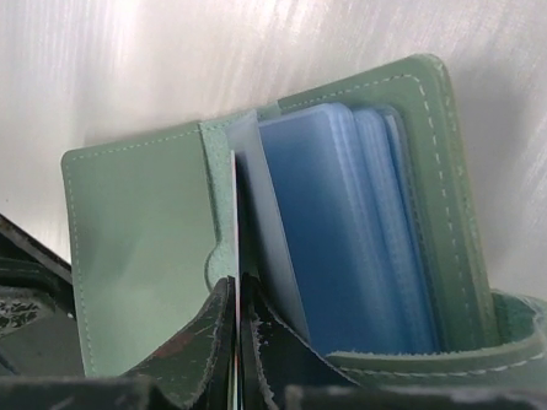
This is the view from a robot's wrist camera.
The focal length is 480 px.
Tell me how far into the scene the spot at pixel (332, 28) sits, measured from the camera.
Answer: About 13.0 cm
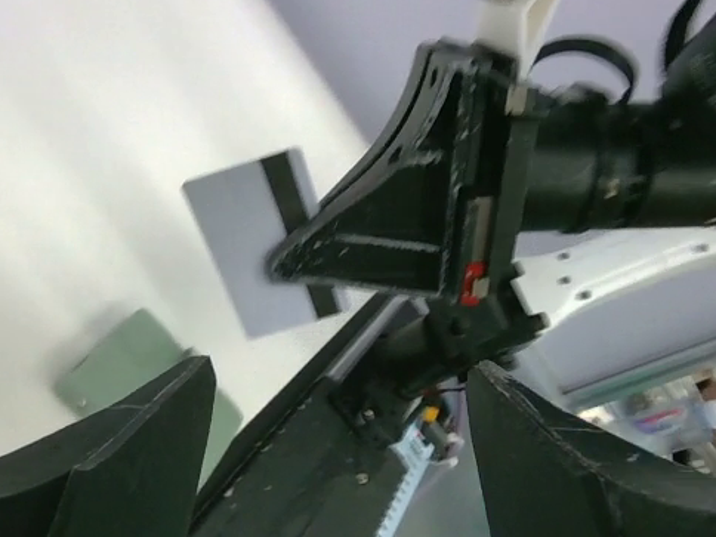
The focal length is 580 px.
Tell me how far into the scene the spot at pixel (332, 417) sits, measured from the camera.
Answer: About 46.8 cm
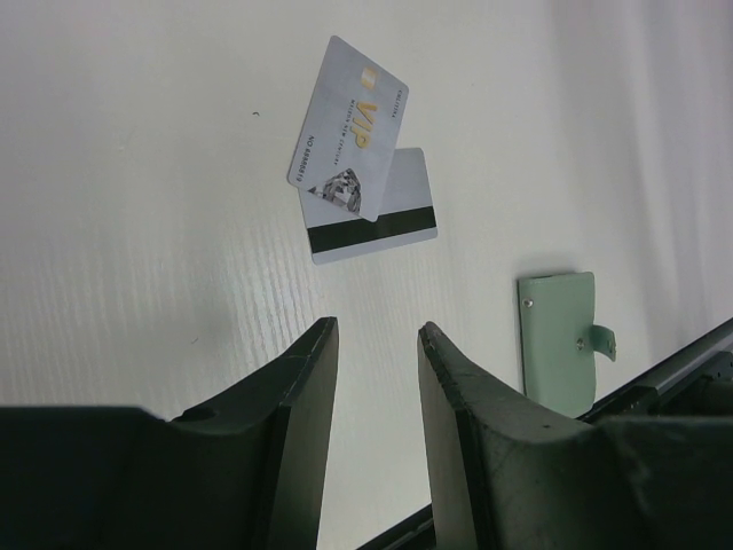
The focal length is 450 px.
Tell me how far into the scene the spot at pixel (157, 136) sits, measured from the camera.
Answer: About 18.1 cm
